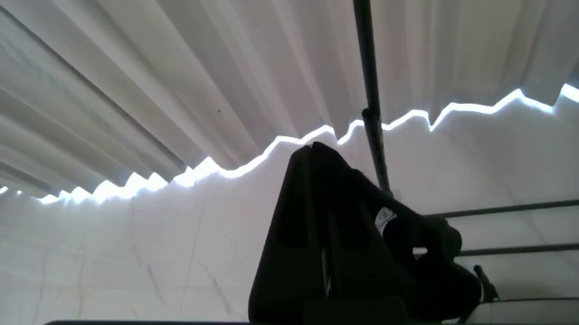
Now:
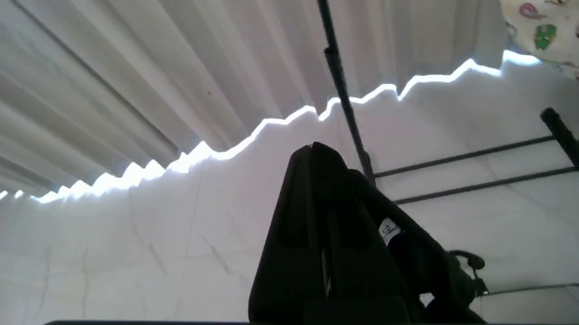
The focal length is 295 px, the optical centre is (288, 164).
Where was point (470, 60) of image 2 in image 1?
[518, 90]
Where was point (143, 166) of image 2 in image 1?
[146, 177]
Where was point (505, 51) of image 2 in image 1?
[564, 86]
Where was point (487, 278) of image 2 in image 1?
out of view
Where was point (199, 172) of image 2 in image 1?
[205, 188]
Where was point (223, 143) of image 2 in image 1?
[232, 161]
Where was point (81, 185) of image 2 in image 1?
[81, 192]
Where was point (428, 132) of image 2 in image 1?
[462, 172]
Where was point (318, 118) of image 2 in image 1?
[338, 141]
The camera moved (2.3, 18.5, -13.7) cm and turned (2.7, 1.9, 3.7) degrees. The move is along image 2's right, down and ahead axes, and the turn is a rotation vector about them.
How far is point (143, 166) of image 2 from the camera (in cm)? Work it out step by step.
In image 1: (146, 177)
Lens distortion: small
Corrected for the turn = (146, 177) rotated by (-2.7, -1.9, -3.7) degrees = (135, 201)
Shift in y = 201 − 166 = 35 px
Pixels from centre = 201 − 164 = 37 px
Depth = (focal length × move down − pixels from centre × move ahead) ÷ shift = (295 × 18.5 − 37 × (-13.7)) ÷ 35 = (5457.5 − (-506.9)) ÷ 35 = 5964.4 ÷ 35 = 170.4 cm
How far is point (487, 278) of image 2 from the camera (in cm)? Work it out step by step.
In image 1: out of view, so can't triangulate
Depth ≈ 95.9 cm
